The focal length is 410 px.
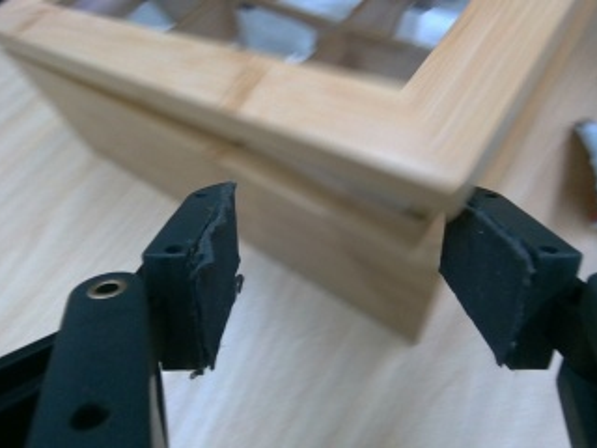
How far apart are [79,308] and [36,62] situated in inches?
6.54

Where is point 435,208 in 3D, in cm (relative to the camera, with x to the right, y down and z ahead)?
(3.1, -0.4, 9.1)

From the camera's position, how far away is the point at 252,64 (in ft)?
0.43

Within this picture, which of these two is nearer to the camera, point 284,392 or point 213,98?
point 213,98

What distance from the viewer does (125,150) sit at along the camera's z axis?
210mm

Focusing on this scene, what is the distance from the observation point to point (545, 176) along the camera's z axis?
20.1 cm

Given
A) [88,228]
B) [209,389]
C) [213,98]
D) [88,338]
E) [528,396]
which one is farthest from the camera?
[88,228]

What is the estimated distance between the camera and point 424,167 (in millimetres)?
98

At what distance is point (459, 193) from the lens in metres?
0.09

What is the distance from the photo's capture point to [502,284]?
0.08 meters

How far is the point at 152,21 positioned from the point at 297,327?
0.19 metres

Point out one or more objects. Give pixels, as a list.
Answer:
- wooden tea box [329,120]

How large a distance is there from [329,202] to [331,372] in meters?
0.08

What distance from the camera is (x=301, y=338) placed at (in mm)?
179

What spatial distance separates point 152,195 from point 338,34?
5.37 inches

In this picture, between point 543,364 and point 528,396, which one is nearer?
point 543,364

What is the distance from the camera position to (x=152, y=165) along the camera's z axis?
0.663 ft

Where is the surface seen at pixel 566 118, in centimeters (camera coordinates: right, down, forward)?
(14.8, -5.8, 21.7)
